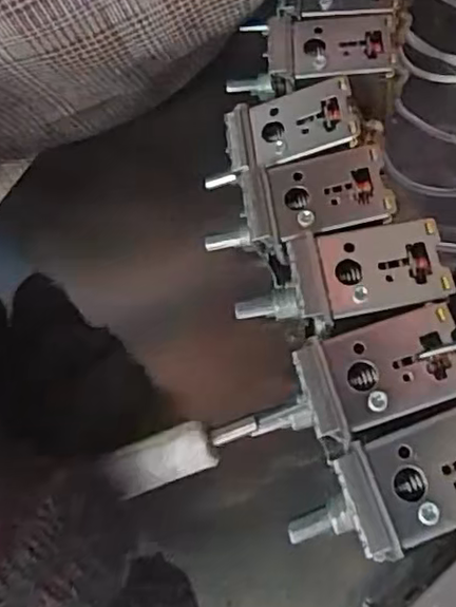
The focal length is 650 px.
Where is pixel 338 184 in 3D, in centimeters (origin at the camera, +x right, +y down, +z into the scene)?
(2.9, -3.2, 16.7)

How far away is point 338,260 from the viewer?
0.521 feet

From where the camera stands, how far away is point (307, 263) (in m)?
0.16

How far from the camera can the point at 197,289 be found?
0.30m

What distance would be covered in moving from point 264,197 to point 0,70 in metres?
0.09

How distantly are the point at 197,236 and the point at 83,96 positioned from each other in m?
0.10

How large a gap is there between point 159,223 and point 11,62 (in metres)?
0.11

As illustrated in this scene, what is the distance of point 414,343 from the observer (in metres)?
0.15

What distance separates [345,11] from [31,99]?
10.3 centimetres

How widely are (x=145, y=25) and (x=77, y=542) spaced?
0.13 m

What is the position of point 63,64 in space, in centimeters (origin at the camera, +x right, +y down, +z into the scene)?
(-4.8, -7.0, 18.7)

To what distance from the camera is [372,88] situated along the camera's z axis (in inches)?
6.97

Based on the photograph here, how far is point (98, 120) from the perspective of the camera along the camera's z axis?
234 mm

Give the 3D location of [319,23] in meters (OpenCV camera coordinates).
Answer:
(0.028, -0.086, 0.186)

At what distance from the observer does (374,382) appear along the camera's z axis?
0.488 ft

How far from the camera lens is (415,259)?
0.520ft

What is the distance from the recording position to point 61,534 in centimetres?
14.0
